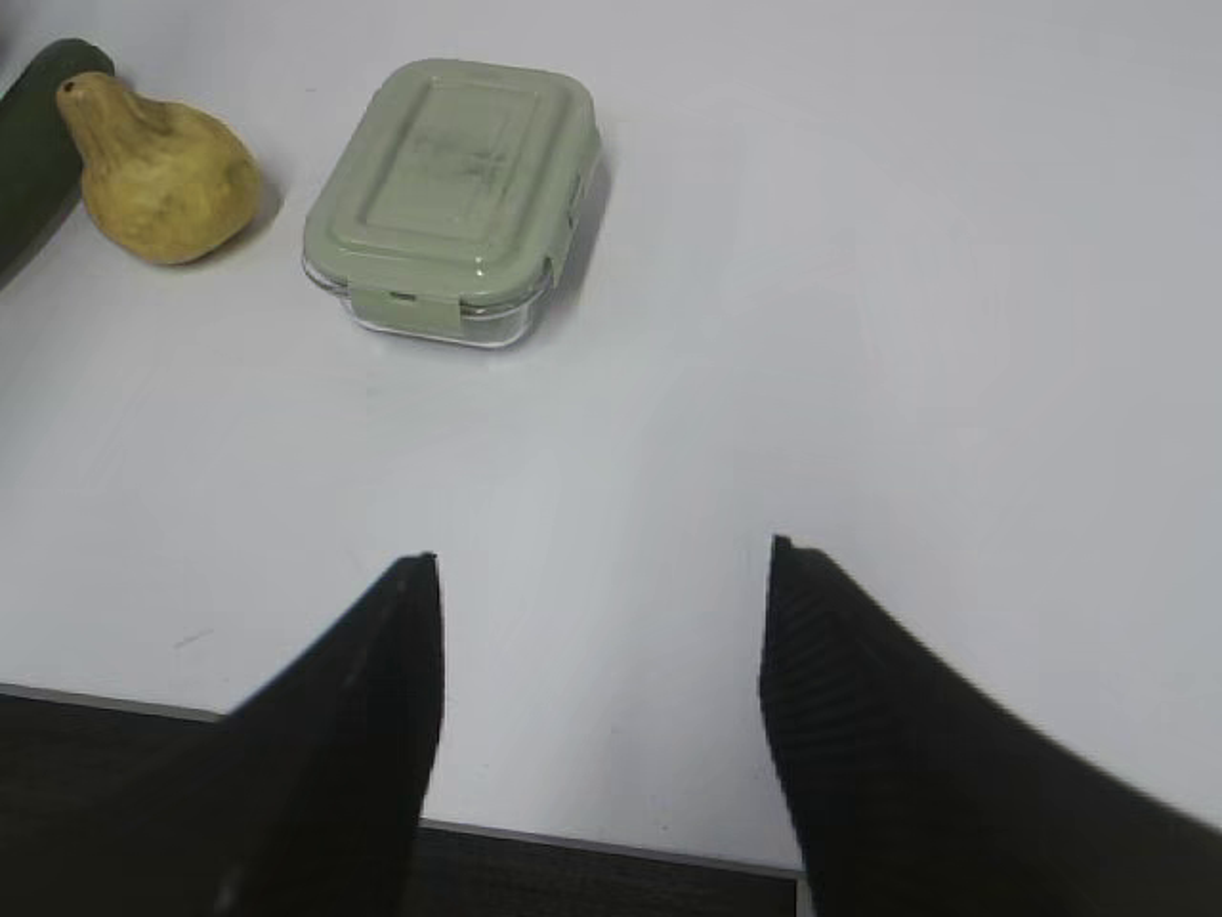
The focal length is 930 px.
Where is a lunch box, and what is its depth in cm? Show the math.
Position in the image: (455, 197)
Edge pixels: (339, 160), (573, 238)
Size in pixels = sqrt((573 - 339)^2 + (238 - 160)^2) = 247 px
Physical size ≈ 10.6 cm
Depth = focal length * physical size / size in pixels = 930 * 10.6 / 247 = 39.9 cm
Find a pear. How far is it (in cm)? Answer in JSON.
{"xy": [163, 172], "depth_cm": 40.5}
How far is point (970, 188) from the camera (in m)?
0.47
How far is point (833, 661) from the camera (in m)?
0.09
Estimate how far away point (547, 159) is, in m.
0.40
